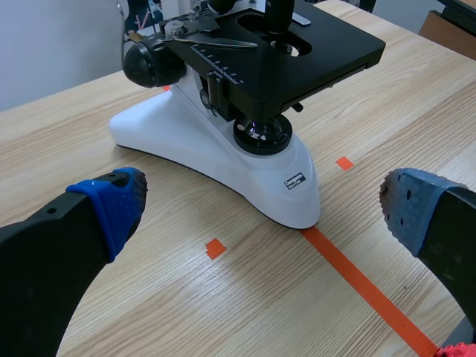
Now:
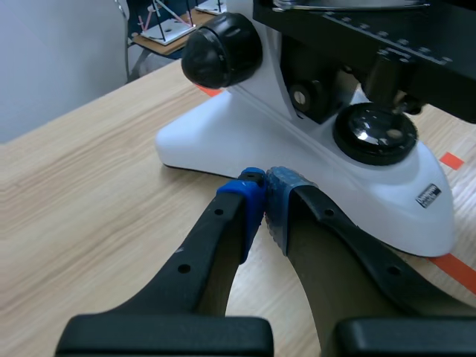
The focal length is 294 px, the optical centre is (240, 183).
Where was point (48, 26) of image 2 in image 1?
[50, 15]
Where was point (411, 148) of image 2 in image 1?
[287, 144]
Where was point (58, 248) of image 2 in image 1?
[21, 199]
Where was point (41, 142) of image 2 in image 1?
[21, 117]
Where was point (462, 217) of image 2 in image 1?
[338, 205]
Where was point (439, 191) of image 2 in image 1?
[304, 178]
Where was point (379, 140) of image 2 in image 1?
[260, 136]
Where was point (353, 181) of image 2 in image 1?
[241, 165]
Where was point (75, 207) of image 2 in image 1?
[40, 170]
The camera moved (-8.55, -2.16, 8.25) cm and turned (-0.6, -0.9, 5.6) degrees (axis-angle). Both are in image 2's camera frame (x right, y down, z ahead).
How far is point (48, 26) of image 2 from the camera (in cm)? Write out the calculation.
Match in image 1: (50, 15)
Lens distortion: small
Corrected for the turn = (50, 15) rotated by (0.6, 0.9, -5.6) degrees = (40, 32)
Shift in x = 40 - 48 = -8 px, too small to triangulate
Depth by eye ~ 108.0 cm
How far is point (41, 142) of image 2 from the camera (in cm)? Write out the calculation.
Match in image 1: (21, 117)
Lens distortion: small
Corrected for the turn = (21, 117) rotated by (0.6, 0.9, -5.6) degrees = (22, 136)
Shift in x = 22 - 41 = -19 px
Pixels from centre = 22 - 240 = -218 px
Depth = (focal length * move right - pixels from centre * move ahead) / shift = (294 * (-8.55) - (-218) * 8.25) / (-19) = (-2513.7 - (-1798.5)) / (-19) = -715.2 / (-19) = 37.6 cm
